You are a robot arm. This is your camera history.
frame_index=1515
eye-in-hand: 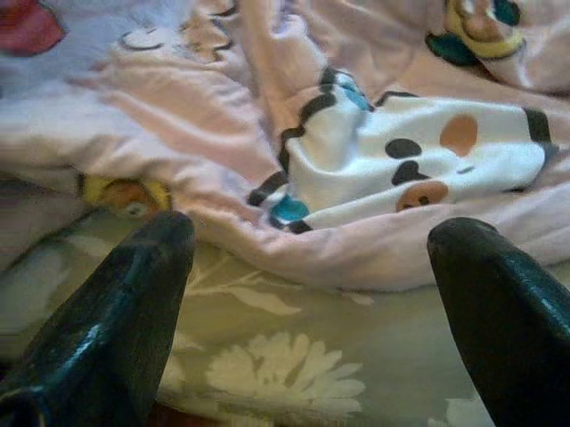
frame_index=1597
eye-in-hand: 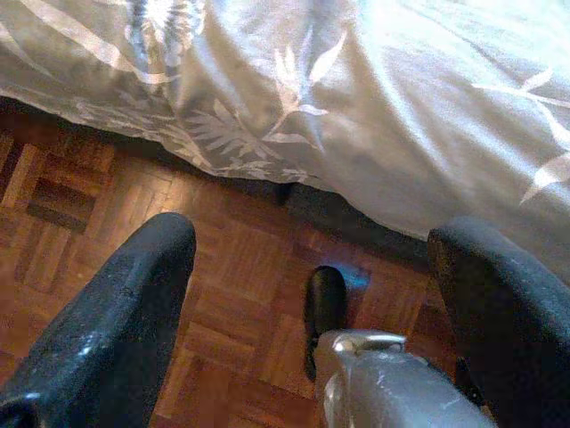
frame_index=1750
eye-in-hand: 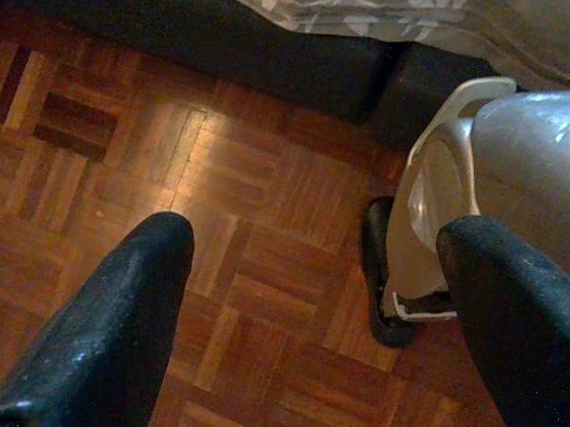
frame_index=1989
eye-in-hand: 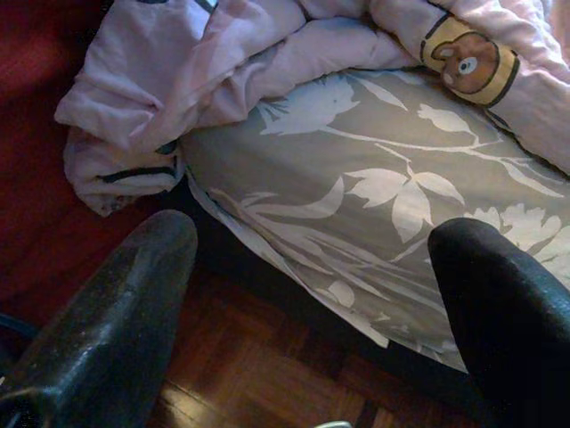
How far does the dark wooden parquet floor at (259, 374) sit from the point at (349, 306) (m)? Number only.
0.27

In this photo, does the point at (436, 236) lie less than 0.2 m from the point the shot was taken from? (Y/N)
Y

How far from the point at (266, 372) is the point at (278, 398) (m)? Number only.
0.04

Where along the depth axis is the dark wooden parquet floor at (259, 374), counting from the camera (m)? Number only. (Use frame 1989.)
0.59

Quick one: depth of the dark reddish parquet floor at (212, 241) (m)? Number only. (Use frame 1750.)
0.58

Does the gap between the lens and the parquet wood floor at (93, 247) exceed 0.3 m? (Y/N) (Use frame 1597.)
Y

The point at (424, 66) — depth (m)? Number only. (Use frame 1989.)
0.32

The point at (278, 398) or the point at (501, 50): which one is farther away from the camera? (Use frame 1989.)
point at (278, 398)

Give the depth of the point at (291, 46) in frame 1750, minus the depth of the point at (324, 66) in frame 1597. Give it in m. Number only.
0.09

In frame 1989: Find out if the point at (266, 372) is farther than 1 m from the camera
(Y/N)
N

